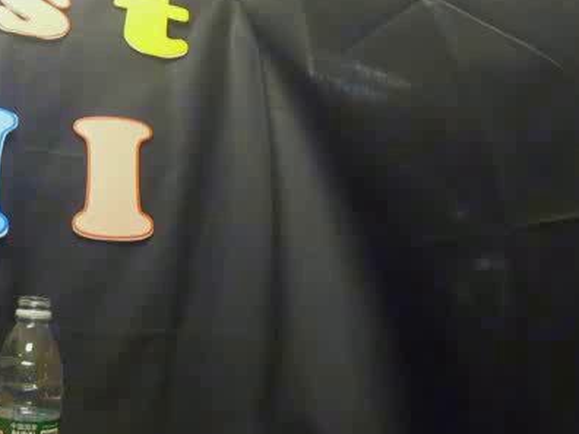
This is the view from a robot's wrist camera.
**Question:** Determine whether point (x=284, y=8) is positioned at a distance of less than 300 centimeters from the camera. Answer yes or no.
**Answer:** Yes.

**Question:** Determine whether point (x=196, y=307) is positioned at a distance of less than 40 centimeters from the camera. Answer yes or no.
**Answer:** No.

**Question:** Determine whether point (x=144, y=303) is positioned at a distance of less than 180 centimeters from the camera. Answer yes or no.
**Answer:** Yes.

